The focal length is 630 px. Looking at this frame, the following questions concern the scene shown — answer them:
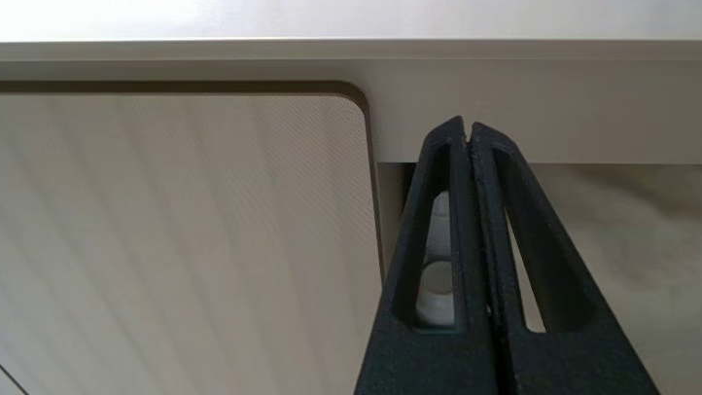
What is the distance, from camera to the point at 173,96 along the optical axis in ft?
1.330

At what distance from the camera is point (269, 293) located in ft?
1.786

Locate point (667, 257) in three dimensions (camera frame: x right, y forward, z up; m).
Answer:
(0.336, 0.640, -0.063)

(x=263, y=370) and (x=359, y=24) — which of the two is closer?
(x=359, y=24)

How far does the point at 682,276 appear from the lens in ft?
2.102

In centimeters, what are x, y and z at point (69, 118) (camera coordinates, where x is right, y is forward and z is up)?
(-18.2, 42.9, 5.3)

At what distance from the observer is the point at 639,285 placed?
652mm

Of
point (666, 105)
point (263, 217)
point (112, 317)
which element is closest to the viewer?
point (666, 105)

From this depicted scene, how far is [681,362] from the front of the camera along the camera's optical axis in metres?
0.688

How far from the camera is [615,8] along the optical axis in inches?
14.46

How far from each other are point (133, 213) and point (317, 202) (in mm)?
142

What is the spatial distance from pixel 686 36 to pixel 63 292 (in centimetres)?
53.0

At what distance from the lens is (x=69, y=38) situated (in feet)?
1.288

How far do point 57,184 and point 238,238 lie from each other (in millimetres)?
134

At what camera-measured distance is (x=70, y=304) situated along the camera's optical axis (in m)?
0.589

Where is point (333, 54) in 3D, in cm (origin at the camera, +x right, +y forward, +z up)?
(-0.9, 37.6, 8.6)

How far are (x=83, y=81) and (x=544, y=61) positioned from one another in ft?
0.944

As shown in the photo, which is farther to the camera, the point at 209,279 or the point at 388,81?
the point at 209,279

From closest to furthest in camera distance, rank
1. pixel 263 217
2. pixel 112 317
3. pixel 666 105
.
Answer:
pixel 666 105 < pixel 263 217 < pixel 112 317

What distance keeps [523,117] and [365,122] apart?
0.334 feet

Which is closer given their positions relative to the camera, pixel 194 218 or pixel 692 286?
pixel 194 218

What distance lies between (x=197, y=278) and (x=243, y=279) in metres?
0.039

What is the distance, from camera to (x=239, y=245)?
503mm
